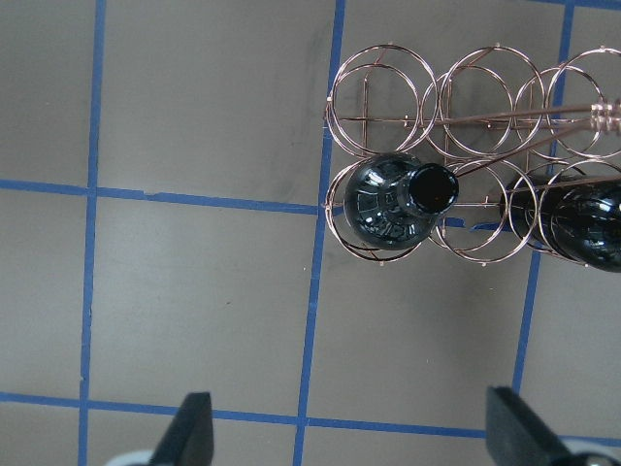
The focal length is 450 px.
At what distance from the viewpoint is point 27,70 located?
1.512 feet

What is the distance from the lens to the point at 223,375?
19.75 inches

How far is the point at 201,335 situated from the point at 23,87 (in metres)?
0.319

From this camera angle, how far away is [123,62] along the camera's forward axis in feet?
1.514

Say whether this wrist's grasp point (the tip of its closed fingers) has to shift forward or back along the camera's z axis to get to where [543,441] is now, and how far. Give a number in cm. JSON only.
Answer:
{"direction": "back", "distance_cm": 4.8}

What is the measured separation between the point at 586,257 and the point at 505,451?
0.258 m

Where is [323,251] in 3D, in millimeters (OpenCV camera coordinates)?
(8, 24, 487)

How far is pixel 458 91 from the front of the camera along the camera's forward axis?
0.471 meters

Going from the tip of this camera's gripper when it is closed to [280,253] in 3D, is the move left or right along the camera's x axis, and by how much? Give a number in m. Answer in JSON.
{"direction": "left", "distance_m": 0.049}

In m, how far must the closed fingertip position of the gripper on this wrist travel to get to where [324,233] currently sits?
0.330

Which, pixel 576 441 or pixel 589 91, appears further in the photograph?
pixel 576 441

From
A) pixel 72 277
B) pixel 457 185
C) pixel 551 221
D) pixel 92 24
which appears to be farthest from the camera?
pixel 72 277

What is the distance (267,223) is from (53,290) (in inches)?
9.63

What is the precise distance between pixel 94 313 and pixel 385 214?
36.1cm

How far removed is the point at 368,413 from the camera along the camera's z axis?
0.509 meters

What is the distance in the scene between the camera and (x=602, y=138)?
47.9cm

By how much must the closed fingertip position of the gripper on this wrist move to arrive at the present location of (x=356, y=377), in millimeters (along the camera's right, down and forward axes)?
(34, 105, 344)

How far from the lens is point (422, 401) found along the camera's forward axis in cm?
50.8

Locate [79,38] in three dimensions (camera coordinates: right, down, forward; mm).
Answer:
(-243, -197, 458)

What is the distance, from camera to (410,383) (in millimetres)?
506

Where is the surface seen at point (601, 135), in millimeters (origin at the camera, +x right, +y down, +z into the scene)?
(305, -102, 479)

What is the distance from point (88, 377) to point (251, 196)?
27.3 centimetres

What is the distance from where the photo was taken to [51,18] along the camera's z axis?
455 millimetres

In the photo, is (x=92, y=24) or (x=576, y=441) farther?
(x=576, y=441)

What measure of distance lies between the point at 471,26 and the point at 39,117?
1.506ft

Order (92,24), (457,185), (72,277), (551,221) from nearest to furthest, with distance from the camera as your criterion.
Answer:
(457,185)
(551,221)
(92,24)
(72,277)
